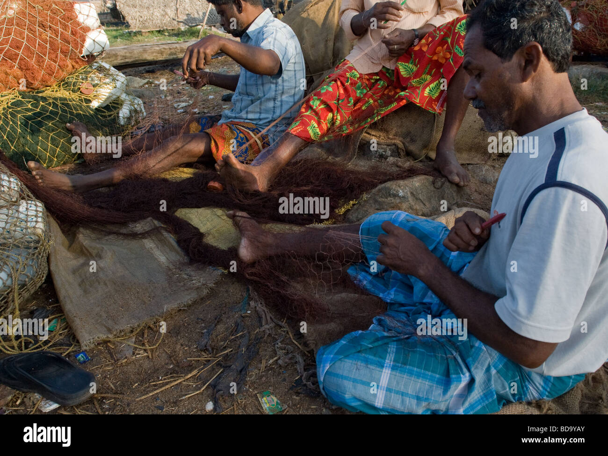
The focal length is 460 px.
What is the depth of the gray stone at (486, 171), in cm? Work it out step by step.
Edges: (465, 166), (502, 166)
True size: about 29.6 cm
Size in the image = 502 - 465 = 37 px
Depth = focal length * true size / size in the image = 460 * 29.6 / 37 = 368.0 cm
